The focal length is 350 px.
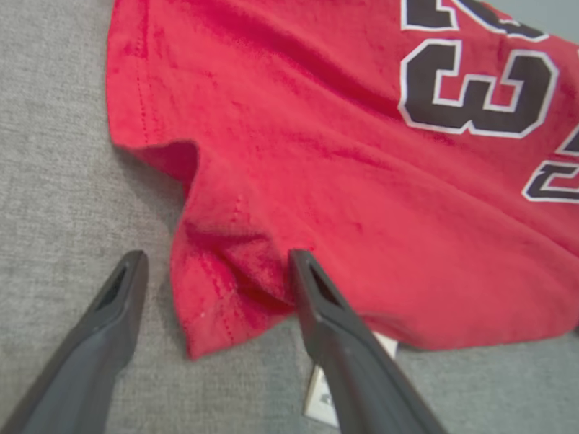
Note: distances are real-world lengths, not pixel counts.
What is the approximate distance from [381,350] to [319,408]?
44 millimetres

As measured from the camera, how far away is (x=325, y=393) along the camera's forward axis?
4.21 inches

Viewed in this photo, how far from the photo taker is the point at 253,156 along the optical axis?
0.430ft

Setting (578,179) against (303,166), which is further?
(578,179)

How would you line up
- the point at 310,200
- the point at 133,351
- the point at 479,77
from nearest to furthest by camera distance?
1. the point at 133,351
2. the point at 310,200
3. the point at 479,77

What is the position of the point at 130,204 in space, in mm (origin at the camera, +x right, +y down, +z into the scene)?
(-49, -4, 103)

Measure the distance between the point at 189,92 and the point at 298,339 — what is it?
0.316 feet

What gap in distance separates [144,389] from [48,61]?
11.5 centimetres

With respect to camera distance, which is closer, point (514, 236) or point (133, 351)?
point (133, 351)

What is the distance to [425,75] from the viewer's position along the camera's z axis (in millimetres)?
177

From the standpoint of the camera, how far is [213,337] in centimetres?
9.5

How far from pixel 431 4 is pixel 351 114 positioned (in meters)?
0.070

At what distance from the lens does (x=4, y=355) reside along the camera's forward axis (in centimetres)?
7.2

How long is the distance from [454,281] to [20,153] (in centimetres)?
15.4

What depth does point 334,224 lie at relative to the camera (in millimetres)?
132

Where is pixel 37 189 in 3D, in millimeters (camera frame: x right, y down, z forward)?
(-72, -8, 91)

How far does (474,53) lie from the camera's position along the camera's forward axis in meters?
0.181

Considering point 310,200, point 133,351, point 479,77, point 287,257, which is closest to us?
point 133,351

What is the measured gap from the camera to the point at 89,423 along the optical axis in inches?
2.40

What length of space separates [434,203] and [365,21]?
0.091m

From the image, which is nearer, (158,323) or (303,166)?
(158,323)

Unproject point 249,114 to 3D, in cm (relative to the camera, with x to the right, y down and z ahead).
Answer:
(-1.6, -4.0, 13.7)

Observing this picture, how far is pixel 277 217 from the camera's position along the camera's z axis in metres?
0.120
